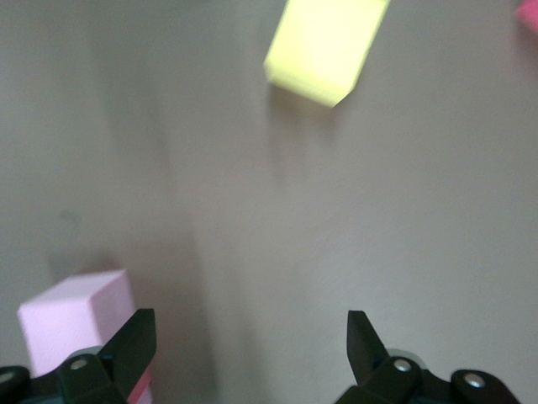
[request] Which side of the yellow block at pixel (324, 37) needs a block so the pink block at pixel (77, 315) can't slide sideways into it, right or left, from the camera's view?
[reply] left
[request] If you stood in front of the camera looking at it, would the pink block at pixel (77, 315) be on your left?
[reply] no
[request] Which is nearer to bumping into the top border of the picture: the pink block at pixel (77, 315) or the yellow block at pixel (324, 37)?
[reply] the yellow block
